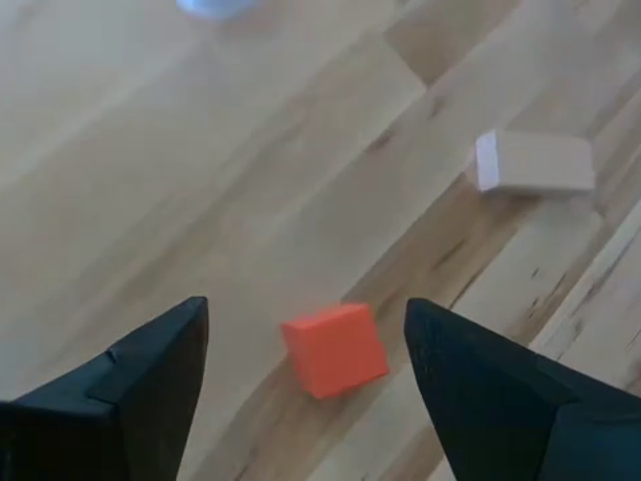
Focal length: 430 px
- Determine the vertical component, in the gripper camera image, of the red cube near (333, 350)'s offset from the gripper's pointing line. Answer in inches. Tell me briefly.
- You need 1.6 inches down.
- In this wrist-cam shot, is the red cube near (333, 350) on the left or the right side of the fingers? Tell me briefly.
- Right, that's it.
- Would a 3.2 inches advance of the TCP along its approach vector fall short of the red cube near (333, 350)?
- nope
